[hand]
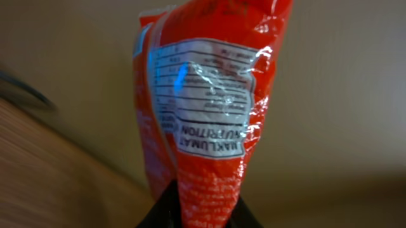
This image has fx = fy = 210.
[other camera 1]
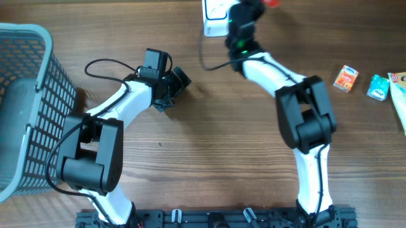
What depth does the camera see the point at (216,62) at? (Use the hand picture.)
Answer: ~62 millimetres
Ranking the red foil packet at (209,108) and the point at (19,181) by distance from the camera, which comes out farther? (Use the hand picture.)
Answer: The point at (19,181)
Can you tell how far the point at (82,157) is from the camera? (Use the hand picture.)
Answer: ~297 millimetres
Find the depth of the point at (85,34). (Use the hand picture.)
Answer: ~185 millimetres
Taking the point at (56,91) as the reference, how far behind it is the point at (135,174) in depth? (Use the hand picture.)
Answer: ~160 millimetres
